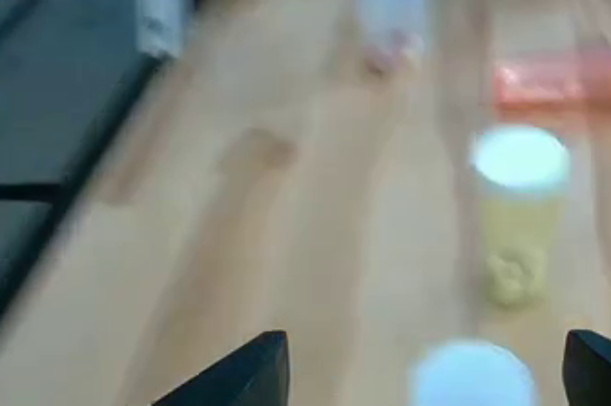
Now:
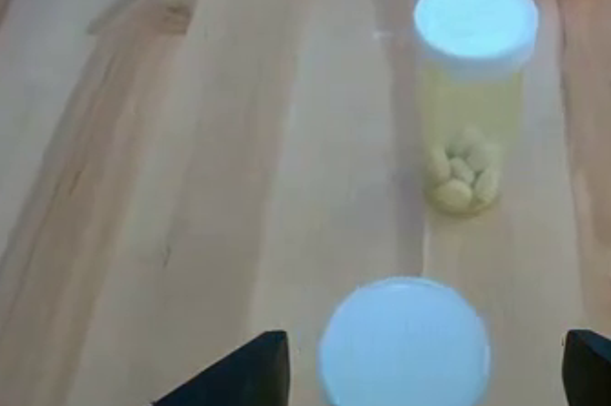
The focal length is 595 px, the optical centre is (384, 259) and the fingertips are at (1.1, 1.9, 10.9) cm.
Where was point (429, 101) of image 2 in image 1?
[486, 217]
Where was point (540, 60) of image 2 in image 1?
[576, 184]
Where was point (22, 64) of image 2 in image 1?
[167, 190]
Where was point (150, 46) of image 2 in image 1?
[262, 177]
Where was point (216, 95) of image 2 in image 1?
[314, 215]
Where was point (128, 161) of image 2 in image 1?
[245, 268]
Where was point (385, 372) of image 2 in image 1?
out of view
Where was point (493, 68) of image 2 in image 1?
[535, 193]
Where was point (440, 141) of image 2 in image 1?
[496, 248]
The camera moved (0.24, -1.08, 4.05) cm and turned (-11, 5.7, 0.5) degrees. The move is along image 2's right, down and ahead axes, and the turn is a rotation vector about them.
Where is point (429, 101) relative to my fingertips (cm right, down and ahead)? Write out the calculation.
Same point in image 1: (486, 217)
Lens distortion: small
Corrected for the turn = (486, 217) rotated by (11, -5.7, -0.5) degrees = (427, 100)
Shift in x = 427 − 429 = -2 px, too small to triangulate
Depth ≈ 14.5 cm
Right of the camera = (x − centre x) × depth ÷ focal length = (429 − 384) × 14.5 ÷ 595 = 1.1 cm
Down from the camera = (y − centre y) × depth ÷ focal length = (101 − 259) × 14.5 ÷ 595 = -3.9 cm
Offset = (right, down, depth) − fingertips = (1.1, -3.9, 14.5) − (1.1, 1.9, 10.9) = (0.0, -5.8, 3.6) cm
If I closed now, would that point be between the fingertips? no
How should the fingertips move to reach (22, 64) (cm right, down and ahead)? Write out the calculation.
Same point in image 1: (167, 190)
Lens distortion: small
Corrected for the turn = (167, 190) rotated by (11, -5.7, -0.5) degrees = (85, 67)
Shift in x = 85 − 22 = 63 px
Pixels from centre = 85 − 384 = -299 px
Depth = (focal length × move right − pixels from centre × move ahead) ÷ shift = (595 × 0.24 − (-299) × 4.05) ÷ 63 = (142.8 − (-1210.95)) ÷ 63 = 1353.75 ÷ 63 = 21.5 cm
Right of the camera ≈ -13.3 cm
Down from the camera ≈ -7.1 cm
Offset = (right, down, depth) − fingertips = (-13.3, -7.1, 21.5) − (1.1, 1.9, 10.9) = (-14.4, -9.0, 10.6) cm
If I closed now, would that point be between the fingertips? no
